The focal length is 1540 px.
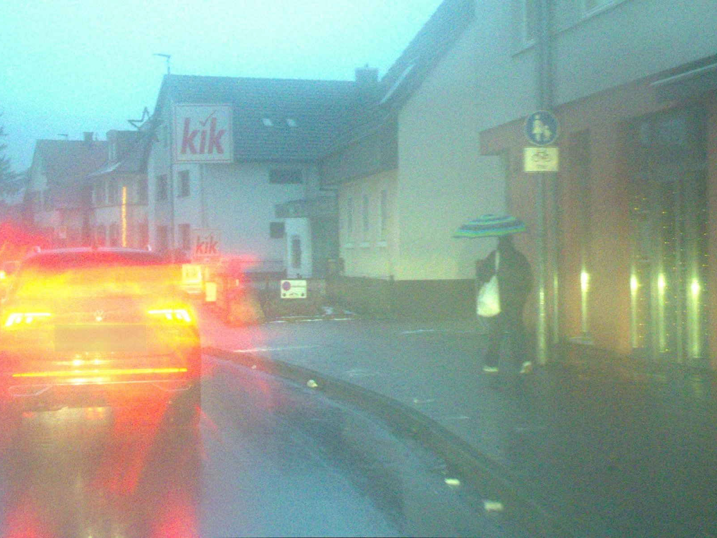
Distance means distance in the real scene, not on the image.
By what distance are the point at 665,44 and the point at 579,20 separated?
3318 mm

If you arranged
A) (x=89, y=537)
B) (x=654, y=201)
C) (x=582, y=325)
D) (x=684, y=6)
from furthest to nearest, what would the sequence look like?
(x=582, y=325) > (x=654, y=201) > (x=684, y=6) > (x=89, y=537)

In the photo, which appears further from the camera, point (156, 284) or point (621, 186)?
point (621, 186)

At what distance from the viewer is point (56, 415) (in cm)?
1238

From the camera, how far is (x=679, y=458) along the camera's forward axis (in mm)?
9851

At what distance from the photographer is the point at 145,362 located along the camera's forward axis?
41.2 feet

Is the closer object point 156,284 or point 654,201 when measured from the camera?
point 156,284

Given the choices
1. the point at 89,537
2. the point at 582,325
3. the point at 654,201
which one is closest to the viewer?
the point at 89,537

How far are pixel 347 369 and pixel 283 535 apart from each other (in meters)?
10.3

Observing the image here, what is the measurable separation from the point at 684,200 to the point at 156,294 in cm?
740

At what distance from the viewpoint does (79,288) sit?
40.9 ft

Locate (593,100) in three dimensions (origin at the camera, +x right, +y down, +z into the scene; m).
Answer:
(3.14, -2.24, 20.56)

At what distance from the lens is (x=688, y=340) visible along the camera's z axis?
17628 millimetres

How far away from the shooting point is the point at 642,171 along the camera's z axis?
1939 centimetres

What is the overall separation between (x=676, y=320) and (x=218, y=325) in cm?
762

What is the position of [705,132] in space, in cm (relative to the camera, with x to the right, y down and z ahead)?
(390, -153, 1733)

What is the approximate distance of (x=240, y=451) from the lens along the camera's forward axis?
12499 mm

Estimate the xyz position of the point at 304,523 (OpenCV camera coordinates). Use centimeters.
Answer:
(-29, 138, 838)

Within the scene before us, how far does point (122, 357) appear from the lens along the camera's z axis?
12.5m

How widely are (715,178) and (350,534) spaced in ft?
30.7

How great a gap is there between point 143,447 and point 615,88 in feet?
31.8

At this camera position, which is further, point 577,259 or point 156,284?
point 577,259

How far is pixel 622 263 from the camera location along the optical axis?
19.6 m
